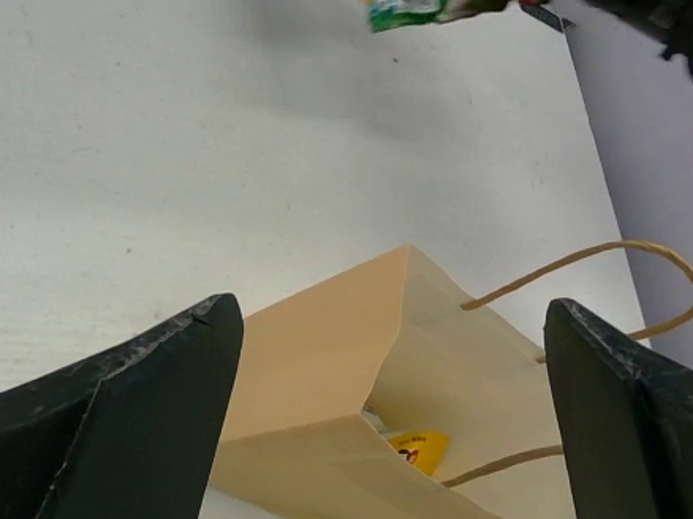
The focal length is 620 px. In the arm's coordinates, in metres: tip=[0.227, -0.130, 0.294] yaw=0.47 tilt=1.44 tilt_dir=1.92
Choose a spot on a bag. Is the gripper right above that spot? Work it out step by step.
Bag: pixel (386, 336)
Where the gripper would land: (46, 456)
Offset right in the picture ~ 0.063 m
Offset up in the picture ~ 0.030 m
Picture right, in the arm's axes = (cos(yaw), sin(yaw)) = (cos(0.47), sin(0.47)) = (0.892, 0.453)
Picture up, in the arm's axes = (-sin(yaw), cos(yaw)) = (-0.453, 0.892)
Move = offset right * picture right + offset up * picture up = 0.063 * (0.892, 0.453) + 0.030 * (-0.453, 0.892) = (0.043, 0.055) m
New position = tip + move = (0.227, -0.130) + (0.043, 0.055) = (0.270, -0.075) m
Distance to move = sqrt(0.043**2 + 0.055**2) = 0.070 m
Lined up (within 0.02 m)? 0.070 >= 0.02, so no
